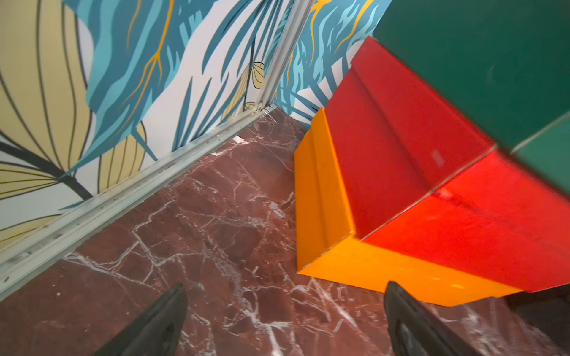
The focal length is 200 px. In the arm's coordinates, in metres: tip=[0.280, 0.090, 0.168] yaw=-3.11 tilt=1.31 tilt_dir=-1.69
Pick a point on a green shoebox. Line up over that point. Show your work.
Green shoebox: at (487, 51)
Spot straight below the gripper: (204, 343)
Gap right in the image ≈ 0.087 m
Gap up in the image ≈ 0.118 m
Image right, in the arm's axes = (cos(yaw), sin(yaw)) = (cos(-3.11), sin(-3.11)) = (-1.000, -0.032)
Image up, in the arm's axes = (-sin(yaw), cos(yaw)) = (0.032, -1.000)
Move = gap right × image right + gap up × image up = 0.087 × (-1.000, -0.032) + 0.118 × (0.032, -1.000) = (-0.083, -0.121) m
Goal = tip + move = (0.280, 0.090) + (-0.083, -0.121) = (0.197, -0.031) m
Distance to move = √((-0.083)² + (-0.121)²) = 0.147 m
Lined up before the move (within 0.02 m)? 0.147 ≥ 0.02, so no
